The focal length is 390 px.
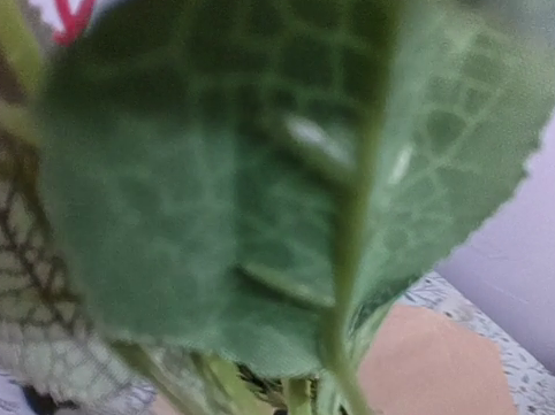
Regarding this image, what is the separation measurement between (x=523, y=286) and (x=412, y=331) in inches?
13.23

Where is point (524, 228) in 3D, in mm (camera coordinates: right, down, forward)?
(510, 39, 701)

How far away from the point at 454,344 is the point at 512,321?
23.4cm

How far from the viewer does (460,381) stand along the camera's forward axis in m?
0.528

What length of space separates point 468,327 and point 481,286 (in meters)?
0.168

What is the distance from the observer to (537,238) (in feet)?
2.225

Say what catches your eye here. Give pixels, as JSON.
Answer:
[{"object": "blurred green leaf", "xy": [290, 162]}]

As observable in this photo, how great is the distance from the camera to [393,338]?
0.555 metres

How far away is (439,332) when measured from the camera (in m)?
0.626

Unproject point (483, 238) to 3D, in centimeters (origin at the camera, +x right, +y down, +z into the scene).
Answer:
(45.4, 6.6, 78.5)

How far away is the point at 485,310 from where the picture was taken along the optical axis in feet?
2.561

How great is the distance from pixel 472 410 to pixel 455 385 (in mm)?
52

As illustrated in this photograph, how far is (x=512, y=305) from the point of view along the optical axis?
28.51 inches

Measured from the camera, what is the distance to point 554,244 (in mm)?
646

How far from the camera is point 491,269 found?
30.32 inches
